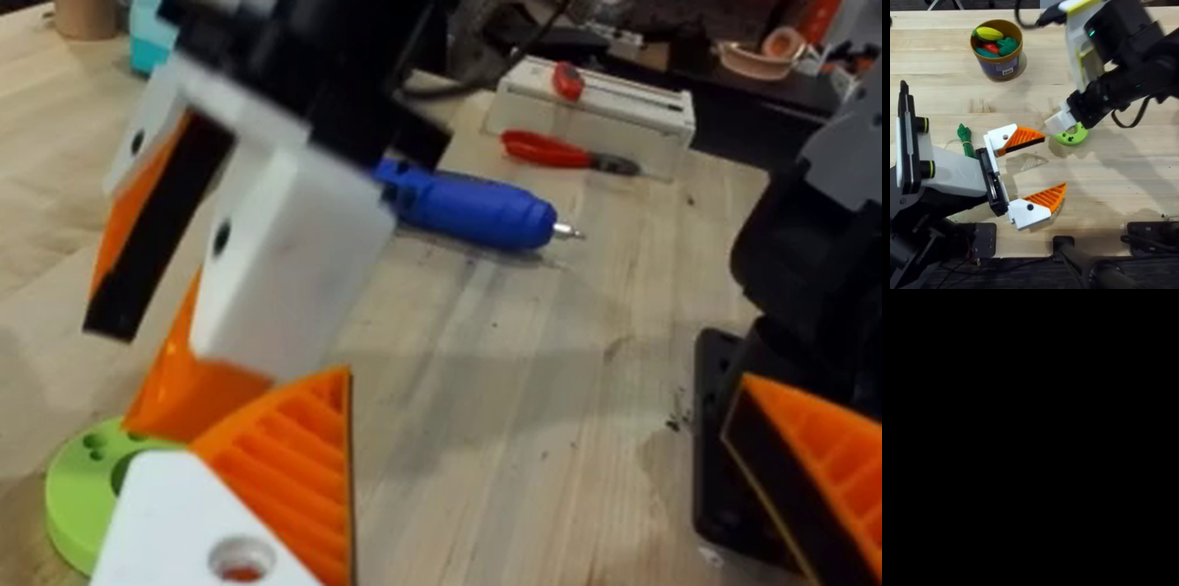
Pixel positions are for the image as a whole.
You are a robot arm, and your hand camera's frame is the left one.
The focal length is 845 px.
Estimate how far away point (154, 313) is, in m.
0.474
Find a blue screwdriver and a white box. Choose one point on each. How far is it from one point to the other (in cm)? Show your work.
Blue screwdriver: at (470, 207), depth ≈ 58.9 cm
White box: at (597, 112), depth ≈ 81.9 cm
Offset across the image ≈ 20.6 cm
Depth offset = 81.9 - 58.9 = 23.0 cm
Total distance = √(offset across the image² + depth offset²) = √(20.6² + 23.0²) = 30.9 cm
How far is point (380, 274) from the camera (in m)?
0.550
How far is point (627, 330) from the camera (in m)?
0.548
